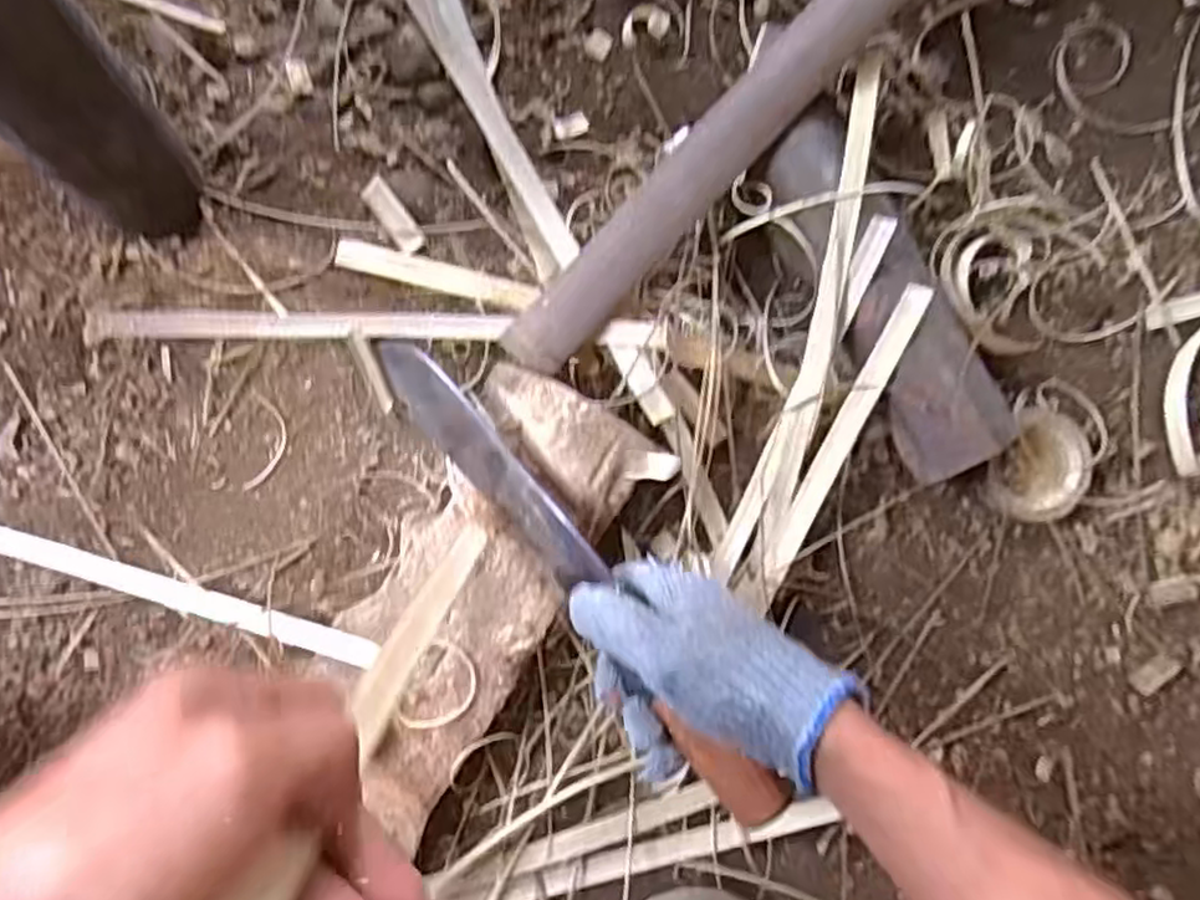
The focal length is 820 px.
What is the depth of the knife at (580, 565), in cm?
46.2
